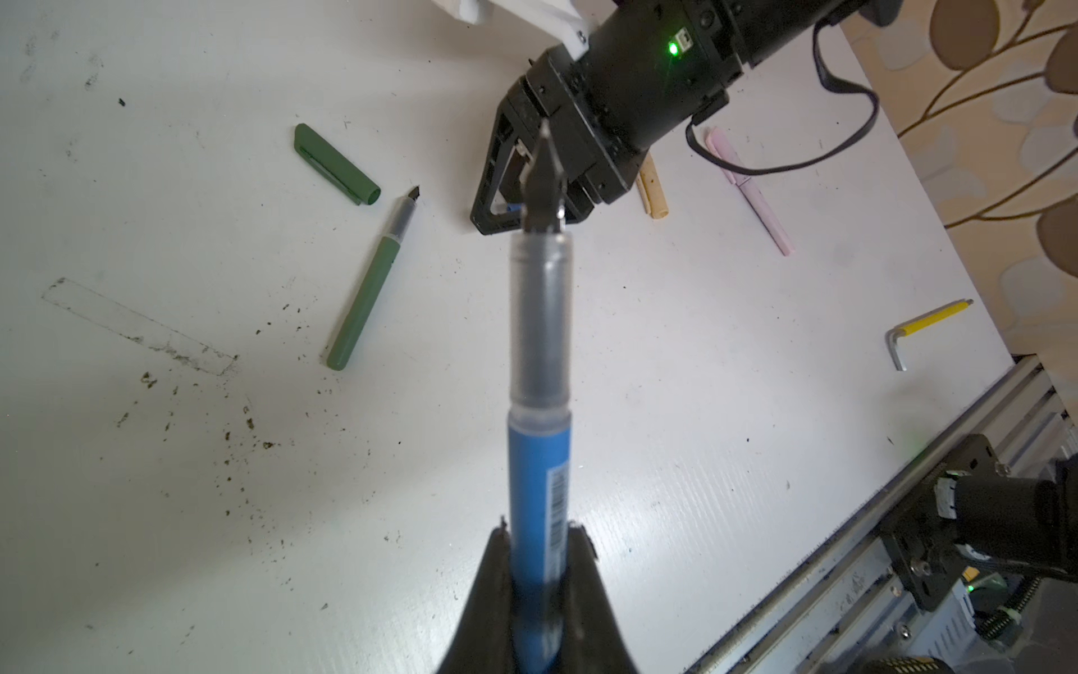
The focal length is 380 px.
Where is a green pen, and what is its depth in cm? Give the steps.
Pixel: (394, 235)
Edge pixels: (333, 369), (415, 187)
Span in the image = sqrt((415 - 333)^2 + (369 - 187)^2) = 200 px
True span ≈ 12.0 cm
Distance from the camera = focal length * true span / span in the image = 380 * 12.0 / 200 = 22.8 cm
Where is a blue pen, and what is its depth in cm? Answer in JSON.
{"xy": [540, 258], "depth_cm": 5.5}
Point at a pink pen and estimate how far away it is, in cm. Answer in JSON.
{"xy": [716, 141], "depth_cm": 36.7}
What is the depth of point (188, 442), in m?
0.185
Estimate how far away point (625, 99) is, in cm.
17.1
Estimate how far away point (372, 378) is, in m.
0.219
